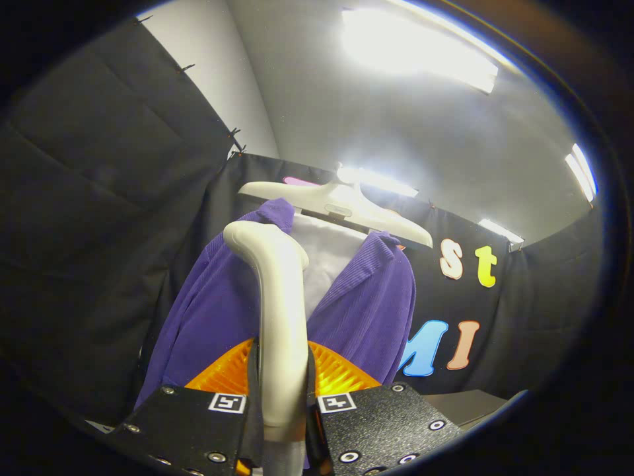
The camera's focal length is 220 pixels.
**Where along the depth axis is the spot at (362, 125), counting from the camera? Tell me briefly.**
That's 212.4cm.

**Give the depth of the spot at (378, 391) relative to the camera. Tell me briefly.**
Depth: 6.4cm.

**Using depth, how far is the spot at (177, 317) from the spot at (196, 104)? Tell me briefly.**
approx 111.6cm

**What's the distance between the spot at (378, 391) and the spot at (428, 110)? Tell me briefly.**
Approximately 248.9cm.

